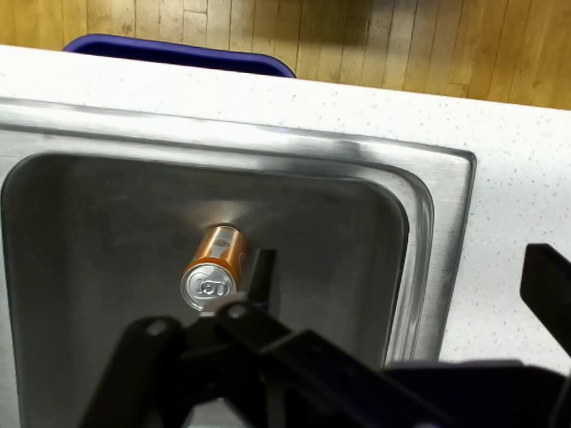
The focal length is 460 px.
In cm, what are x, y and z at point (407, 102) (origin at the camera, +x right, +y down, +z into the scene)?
(10.4, -9.5, 38.1)

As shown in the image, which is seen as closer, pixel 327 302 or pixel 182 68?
pixel 182 68

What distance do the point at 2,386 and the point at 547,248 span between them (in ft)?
1.608

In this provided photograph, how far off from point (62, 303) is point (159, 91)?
302mm

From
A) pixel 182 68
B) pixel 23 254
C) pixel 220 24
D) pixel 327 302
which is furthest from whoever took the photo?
pixel 220 24

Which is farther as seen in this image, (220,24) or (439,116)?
(220,24)

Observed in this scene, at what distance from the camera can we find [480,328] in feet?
1.466

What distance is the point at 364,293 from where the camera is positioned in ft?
1.669

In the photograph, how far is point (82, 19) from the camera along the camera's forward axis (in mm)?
1191

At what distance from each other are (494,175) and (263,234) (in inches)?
10.05

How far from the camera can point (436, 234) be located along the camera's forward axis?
0.401m

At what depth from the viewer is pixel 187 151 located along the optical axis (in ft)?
1.297

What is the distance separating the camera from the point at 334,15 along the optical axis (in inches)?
45.83

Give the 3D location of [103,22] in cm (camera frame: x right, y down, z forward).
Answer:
(-45.9, -48.7, 119.1)

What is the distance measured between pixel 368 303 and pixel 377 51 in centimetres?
88.5

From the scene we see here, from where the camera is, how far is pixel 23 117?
38.2 centimetres

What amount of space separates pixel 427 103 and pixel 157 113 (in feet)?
0.746

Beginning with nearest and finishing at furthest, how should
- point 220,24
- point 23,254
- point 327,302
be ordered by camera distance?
1. point 23,254
2. point 327,302
3. point 220,24

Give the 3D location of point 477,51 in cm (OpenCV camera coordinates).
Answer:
(51.0, -43.1, 118.1)

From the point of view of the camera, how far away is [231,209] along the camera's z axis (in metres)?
0.518

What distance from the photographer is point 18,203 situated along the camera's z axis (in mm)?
434

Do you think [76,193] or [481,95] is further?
[481,95]

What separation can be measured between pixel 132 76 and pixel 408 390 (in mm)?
363
